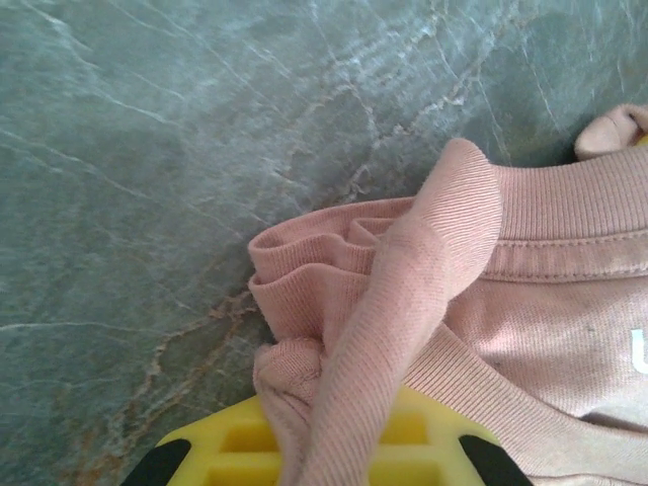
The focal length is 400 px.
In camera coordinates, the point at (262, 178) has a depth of 8.4 centimetres.
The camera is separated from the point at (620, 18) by 13.8 centimetres.
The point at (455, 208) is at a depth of 7.1 centimetres.
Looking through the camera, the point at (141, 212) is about 7.4 centimetres away.
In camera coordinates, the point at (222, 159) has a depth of 8.0 centimetres.
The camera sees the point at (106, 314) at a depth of 7.4 centimetres.
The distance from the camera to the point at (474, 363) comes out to 8.0 centimetres.
